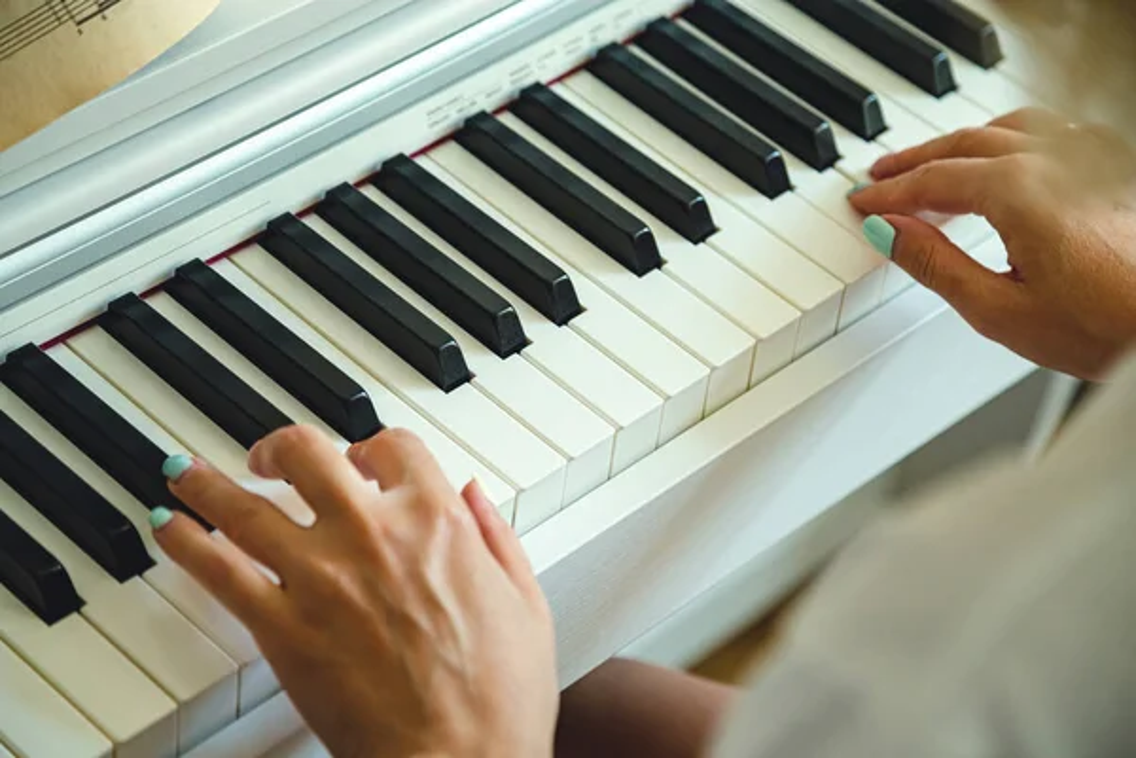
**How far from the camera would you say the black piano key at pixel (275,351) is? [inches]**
39.5 inches

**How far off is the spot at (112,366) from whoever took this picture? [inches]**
39.3 inches

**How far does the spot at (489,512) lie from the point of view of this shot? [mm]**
942 millimetres

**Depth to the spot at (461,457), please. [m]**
0.985 metres

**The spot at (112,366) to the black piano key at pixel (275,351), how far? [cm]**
5.6 centimetres

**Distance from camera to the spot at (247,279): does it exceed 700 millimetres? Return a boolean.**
True

